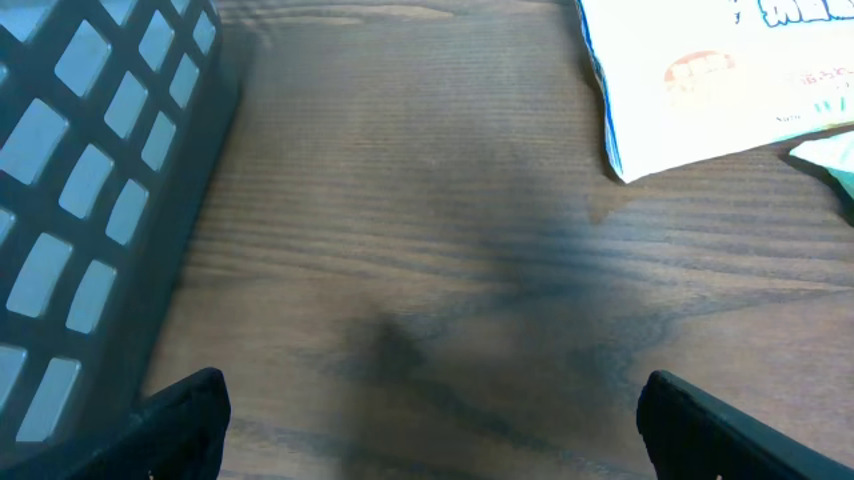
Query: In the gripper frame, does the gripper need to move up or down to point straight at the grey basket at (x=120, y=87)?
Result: Move the gripper up.
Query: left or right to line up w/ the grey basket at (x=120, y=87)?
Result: Left, judging by the image.
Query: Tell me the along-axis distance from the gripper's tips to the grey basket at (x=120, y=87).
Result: About 10.0 cm, forward only.
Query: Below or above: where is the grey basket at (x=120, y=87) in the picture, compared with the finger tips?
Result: In the picture, the grey basket at (x=120, y=87) is above the finger tips.
